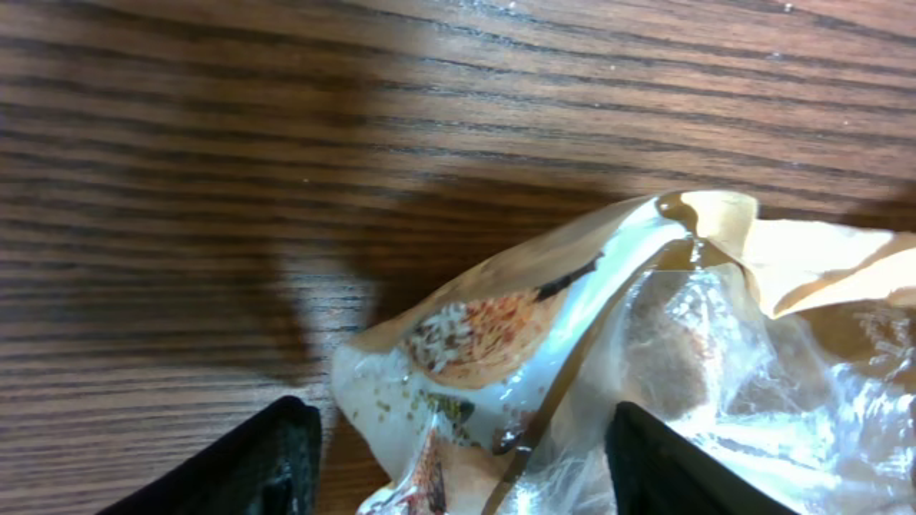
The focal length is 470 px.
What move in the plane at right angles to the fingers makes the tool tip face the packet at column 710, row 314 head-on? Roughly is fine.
right 6 centimeters, up 1 centimeter
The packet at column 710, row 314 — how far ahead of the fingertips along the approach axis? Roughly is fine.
2 centimeters
